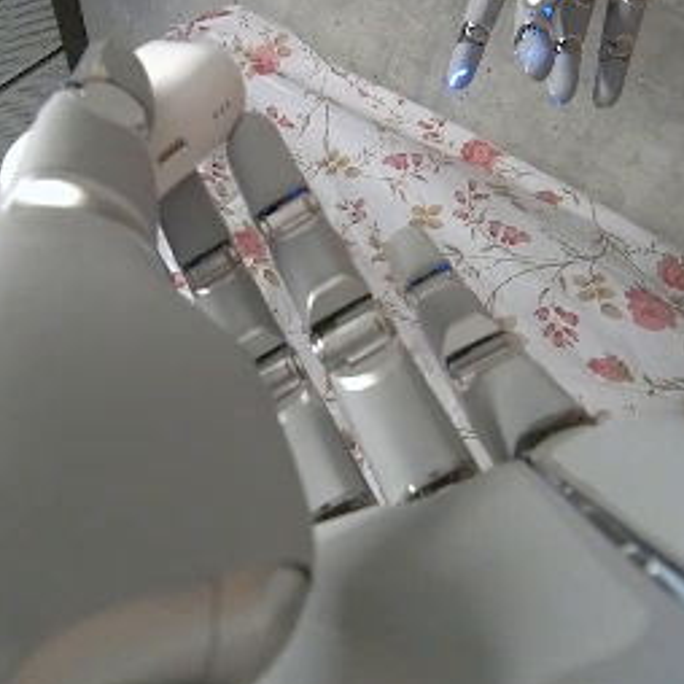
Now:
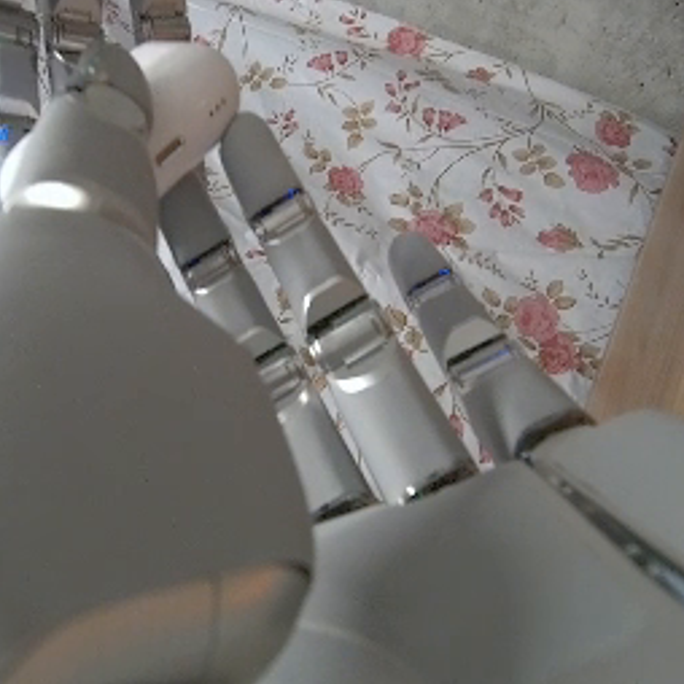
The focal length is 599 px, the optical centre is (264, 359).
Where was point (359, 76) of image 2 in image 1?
[431, 179]
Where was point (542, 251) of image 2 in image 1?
[592, 378]
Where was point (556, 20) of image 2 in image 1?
[628, 159]
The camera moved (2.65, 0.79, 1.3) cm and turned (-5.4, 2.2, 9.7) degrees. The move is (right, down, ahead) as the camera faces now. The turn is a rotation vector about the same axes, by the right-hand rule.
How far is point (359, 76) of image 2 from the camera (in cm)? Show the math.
In image 1: (431, 179)
Lens distortion: small, but non-square pixels can throw off triangulation
Depth by eye ~ 84.3 cm
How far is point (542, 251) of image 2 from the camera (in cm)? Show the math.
In image 1: (592, 378)
Lens distortion: small, but non-square pixels can throw off triangulation
Depth by eye ~ 72.7 cm
